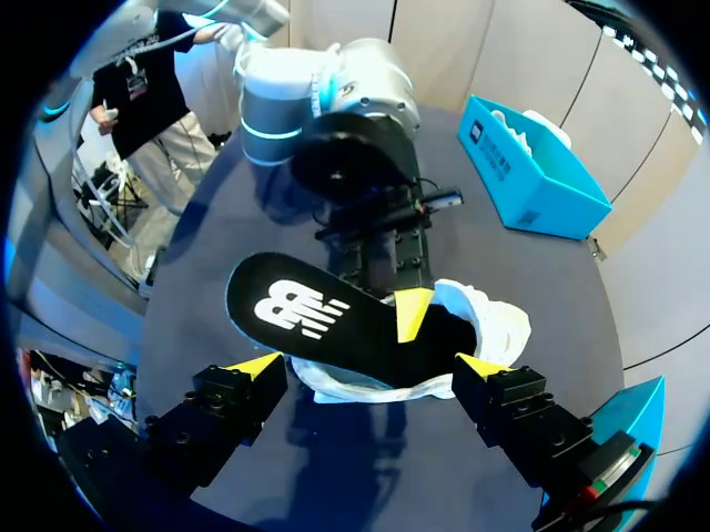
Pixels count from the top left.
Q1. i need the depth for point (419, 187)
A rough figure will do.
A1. 0.17m

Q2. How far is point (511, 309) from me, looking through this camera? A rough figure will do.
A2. 0.25m

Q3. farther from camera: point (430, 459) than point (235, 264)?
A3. No

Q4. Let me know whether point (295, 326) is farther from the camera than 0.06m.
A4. Yes

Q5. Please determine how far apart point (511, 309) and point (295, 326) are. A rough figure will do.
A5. 0.25m

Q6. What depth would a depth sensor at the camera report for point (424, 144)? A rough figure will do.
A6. 0.51m

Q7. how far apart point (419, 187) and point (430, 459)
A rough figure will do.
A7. 0.30m

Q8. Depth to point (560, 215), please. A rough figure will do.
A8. 0.35m

